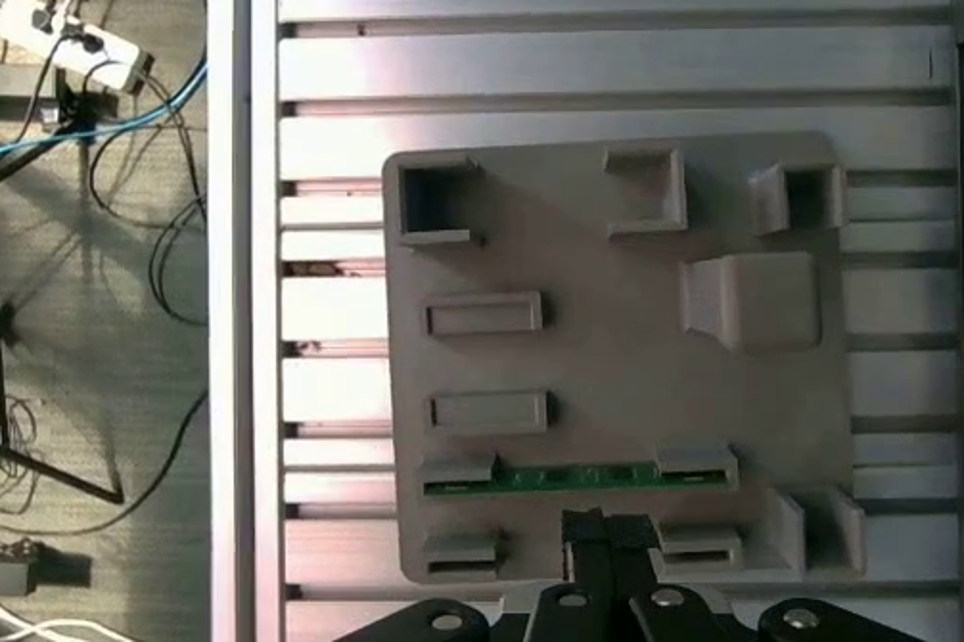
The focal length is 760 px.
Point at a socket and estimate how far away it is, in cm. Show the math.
Pixel: (83, 54)
Edge pixels: (59, 65), (79, 20)
Size in the image = √((79 - 59)² + (65 - 20)²) = 49 px
Physical size ≈ 8.2 cm
Distance = focal length · physical size / size in the image = 760 · 8.2 / 49 = 127.2 cm
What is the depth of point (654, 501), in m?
0.356
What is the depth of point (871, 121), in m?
0.367
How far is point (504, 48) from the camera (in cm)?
37.4
